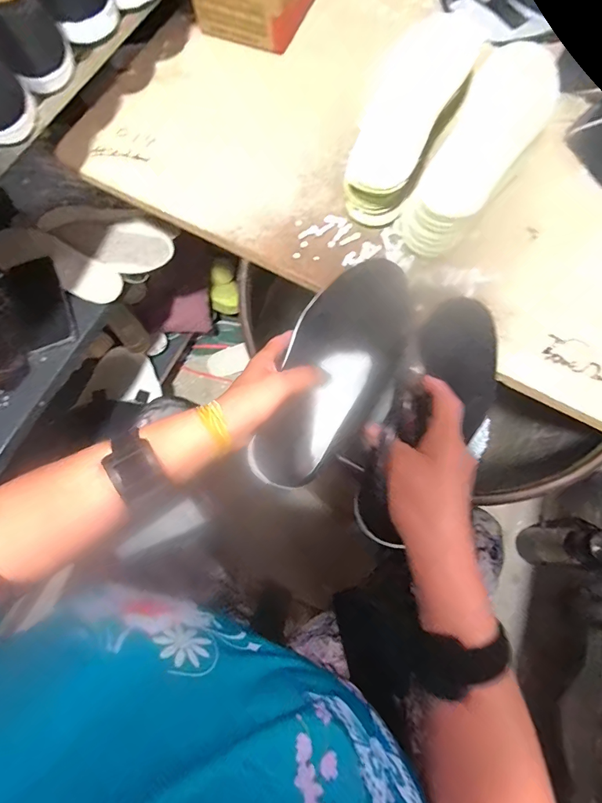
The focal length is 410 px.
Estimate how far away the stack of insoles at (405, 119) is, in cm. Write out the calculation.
Edge pixels: (460, 13), (353, 220)
Physical size ≈ 27.8 cm
Apparent size = √((460 - 353)² + (220 - 13)²) = 233 px
Distance = focal length · physical size / apparent size = 410 · 27.8 / 233 = 48.9 cm
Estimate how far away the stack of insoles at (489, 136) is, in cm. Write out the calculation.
Edge pixels: (540, 44), (428, 257)
Physical size ≈ 27.6 cm
Apparent size = √((540 - 428)² + (257 - 44)²) = 241 px
Distance = focal length · physical size / apparent size = 410 · 27.6 / 241 = 47.0 cm
